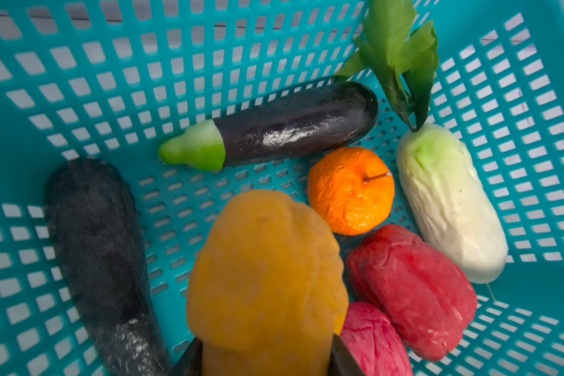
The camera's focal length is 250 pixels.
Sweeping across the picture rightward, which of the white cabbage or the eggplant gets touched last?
The white cabbage
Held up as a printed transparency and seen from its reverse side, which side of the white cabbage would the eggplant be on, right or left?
Right
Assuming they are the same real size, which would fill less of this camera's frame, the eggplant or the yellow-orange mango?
The eggplant
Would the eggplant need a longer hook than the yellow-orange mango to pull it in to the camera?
Yes
